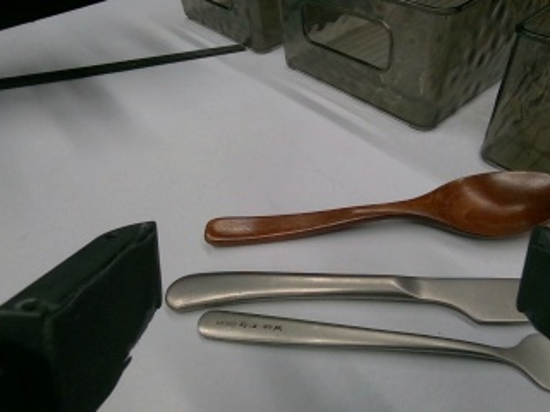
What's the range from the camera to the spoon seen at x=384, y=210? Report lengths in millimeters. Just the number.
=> 186
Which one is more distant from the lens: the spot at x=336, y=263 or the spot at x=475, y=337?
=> spot at x=336, y=263
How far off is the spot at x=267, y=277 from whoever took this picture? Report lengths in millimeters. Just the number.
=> 178
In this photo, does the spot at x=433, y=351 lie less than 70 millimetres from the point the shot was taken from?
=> No.
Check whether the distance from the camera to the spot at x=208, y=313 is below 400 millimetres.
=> Yes.
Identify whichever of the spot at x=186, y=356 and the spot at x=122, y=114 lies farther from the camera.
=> spot at x=122, y=114
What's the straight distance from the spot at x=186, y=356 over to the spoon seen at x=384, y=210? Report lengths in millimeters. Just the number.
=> 114
